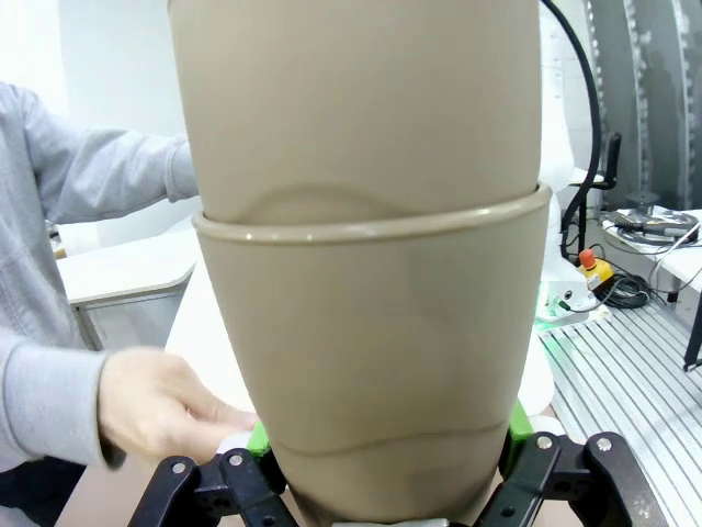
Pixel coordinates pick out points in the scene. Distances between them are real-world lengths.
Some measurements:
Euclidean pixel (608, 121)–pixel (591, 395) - 4.012 metres
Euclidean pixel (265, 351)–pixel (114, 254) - 1.664 metres
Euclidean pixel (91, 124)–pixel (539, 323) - 2.104 metres
